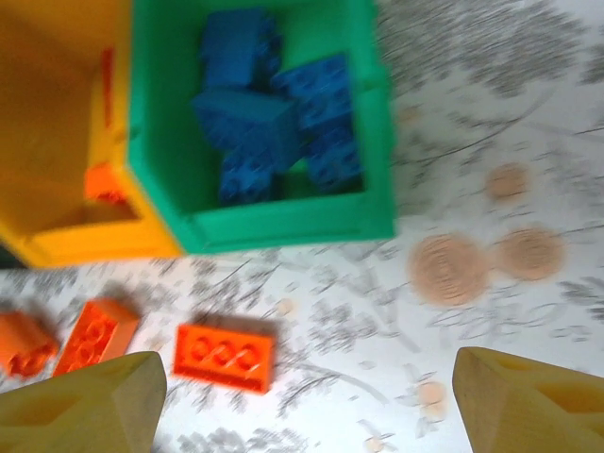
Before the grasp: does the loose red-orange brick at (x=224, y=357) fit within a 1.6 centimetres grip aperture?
no

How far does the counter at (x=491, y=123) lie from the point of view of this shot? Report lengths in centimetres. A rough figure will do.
It's 20 centimetres away.

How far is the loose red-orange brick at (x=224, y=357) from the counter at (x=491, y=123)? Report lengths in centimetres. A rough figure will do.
Roughly 20 centimetres.

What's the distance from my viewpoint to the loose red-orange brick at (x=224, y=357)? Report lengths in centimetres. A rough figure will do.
That's 22 centimetres.

